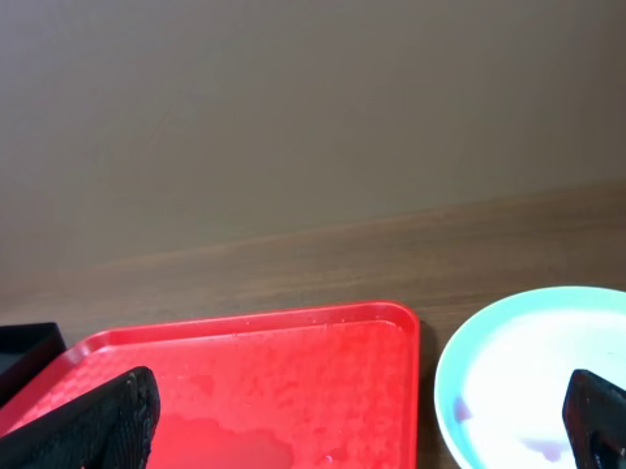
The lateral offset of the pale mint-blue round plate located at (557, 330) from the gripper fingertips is 15.0 cm right.
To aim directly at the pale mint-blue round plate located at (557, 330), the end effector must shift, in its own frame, down.
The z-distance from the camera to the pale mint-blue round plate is 32.5 cm.
